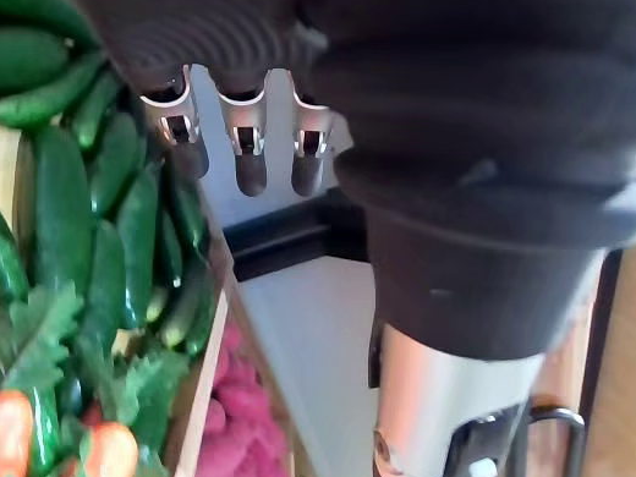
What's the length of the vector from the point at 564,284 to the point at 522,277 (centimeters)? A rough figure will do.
1 centimeter.
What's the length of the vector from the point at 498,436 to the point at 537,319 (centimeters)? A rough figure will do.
5 centimeters.
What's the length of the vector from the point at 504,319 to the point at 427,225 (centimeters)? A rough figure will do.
3 centimeters.
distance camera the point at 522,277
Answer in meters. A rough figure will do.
0.08 meters.
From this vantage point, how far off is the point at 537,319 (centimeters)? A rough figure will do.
9 centimeters.
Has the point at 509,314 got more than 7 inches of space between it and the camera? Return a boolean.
False
